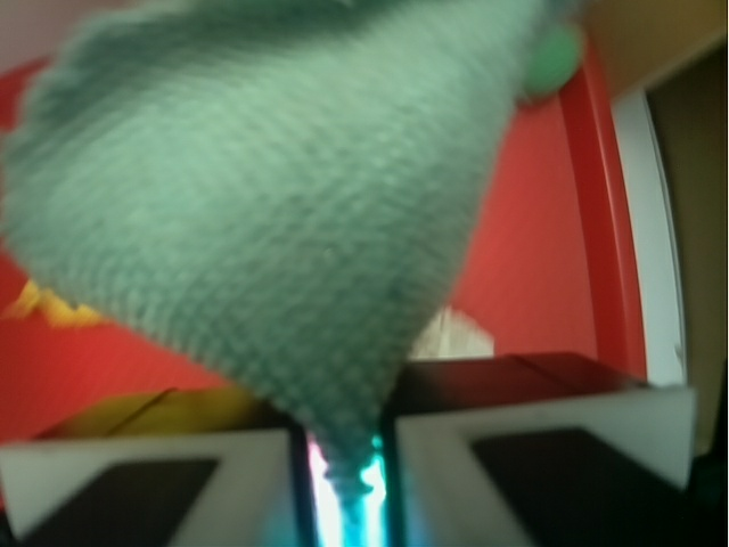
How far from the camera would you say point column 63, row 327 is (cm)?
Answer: Around 21.0 cm
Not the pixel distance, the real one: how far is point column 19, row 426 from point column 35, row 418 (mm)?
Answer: Around 15 mm
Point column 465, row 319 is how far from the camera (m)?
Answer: Around 0.202 m
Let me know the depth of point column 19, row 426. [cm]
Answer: Around 21.1 cm
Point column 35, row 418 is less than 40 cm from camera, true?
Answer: Yes
